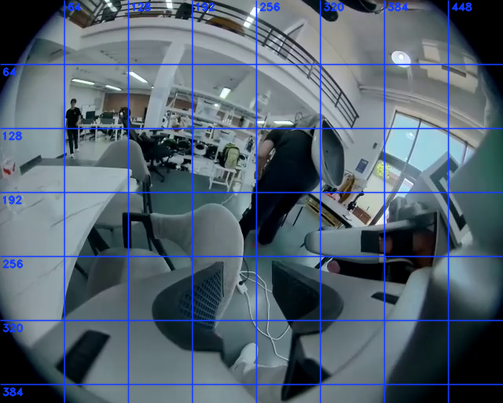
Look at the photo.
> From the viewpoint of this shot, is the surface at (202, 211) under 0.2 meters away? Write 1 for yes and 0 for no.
0
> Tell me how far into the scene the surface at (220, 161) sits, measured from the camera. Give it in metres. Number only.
1.94
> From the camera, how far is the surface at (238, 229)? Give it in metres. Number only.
0.27
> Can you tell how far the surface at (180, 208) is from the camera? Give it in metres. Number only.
1.36
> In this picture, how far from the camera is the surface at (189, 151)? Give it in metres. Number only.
2.18
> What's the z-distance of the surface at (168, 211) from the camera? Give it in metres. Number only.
1.24
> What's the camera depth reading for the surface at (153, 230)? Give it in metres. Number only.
0.40
